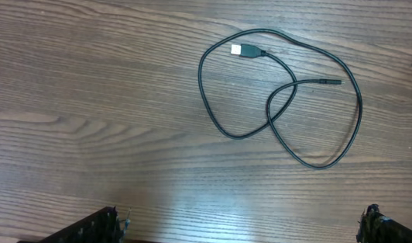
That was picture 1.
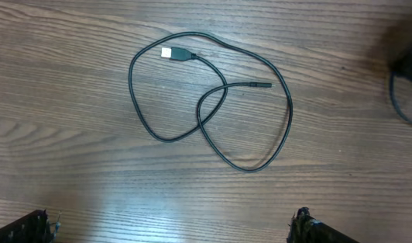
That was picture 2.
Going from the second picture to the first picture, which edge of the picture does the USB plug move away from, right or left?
left

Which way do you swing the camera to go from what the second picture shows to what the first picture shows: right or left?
left

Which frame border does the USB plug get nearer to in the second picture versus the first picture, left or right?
left

